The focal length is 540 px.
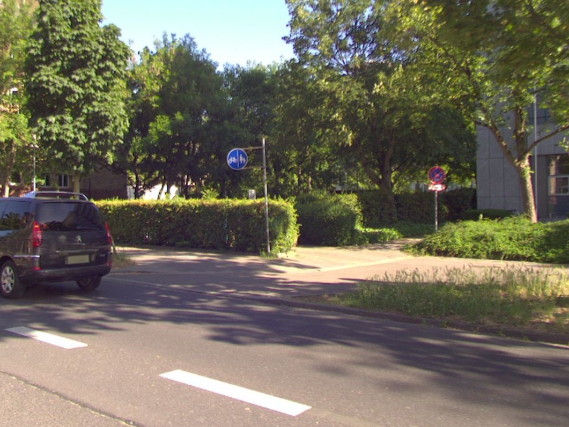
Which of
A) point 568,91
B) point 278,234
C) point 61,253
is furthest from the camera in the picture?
point 568,91

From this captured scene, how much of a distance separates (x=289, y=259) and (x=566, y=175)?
25.4 meters

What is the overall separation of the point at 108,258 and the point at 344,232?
12759 millimetres

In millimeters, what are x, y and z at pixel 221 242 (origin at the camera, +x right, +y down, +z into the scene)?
(-1967, 875, 16500)

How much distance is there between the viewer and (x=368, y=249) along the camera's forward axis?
20.3 m

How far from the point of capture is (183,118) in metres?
34.3

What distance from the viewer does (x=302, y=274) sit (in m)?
13.0

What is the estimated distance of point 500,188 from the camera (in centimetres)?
3143

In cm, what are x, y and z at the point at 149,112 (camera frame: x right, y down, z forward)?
(-944, -688, 3638)

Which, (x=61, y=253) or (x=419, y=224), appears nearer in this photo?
(x=61, y=253)

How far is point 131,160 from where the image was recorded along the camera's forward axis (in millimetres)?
39813

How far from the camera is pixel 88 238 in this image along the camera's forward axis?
815cm

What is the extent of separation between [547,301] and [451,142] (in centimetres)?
2088

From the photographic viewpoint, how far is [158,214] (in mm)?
17832

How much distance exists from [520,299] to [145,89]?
122 feet

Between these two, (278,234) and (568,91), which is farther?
(568,91)

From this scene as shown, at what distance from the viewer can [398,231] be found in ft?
83.4

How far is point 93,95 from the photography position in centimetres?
1314

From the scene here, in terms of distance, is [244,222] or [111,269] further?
[244,222]

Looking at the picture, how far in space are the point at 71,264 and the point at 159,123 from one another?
27.1m

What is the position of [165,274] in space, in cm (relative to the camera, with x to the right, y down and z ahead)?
(-286, 145, 1271)

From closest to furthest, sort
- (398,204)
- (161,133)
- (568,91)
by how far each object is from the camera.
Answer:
(568,91) → (398,204) → (161,133)

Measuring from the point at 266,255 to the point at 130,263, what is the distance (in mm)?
6968
